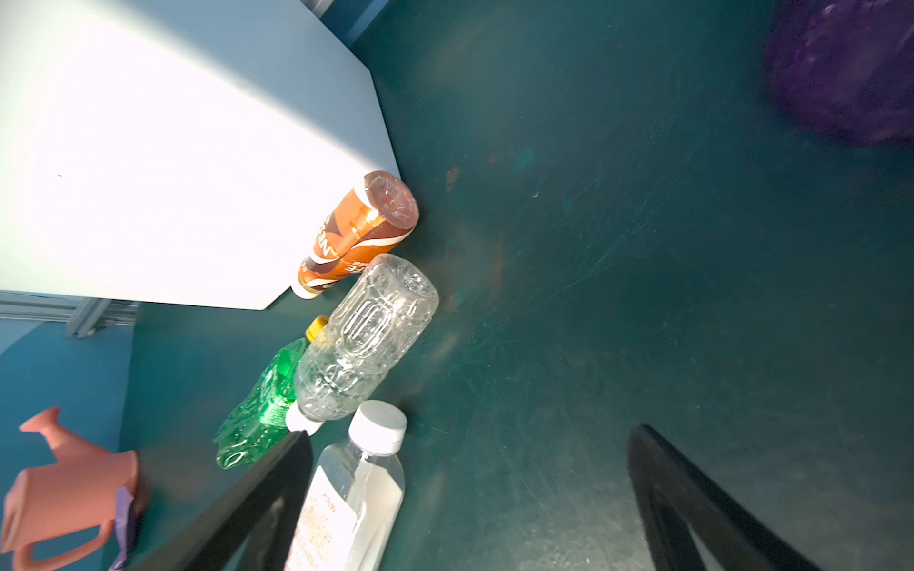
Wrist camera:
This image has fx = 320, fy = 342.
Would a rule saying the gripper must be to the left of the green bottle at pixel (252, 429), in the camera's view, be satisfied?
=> no
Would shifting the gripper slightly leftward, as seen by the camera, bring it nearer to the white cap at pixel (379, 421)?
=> yes
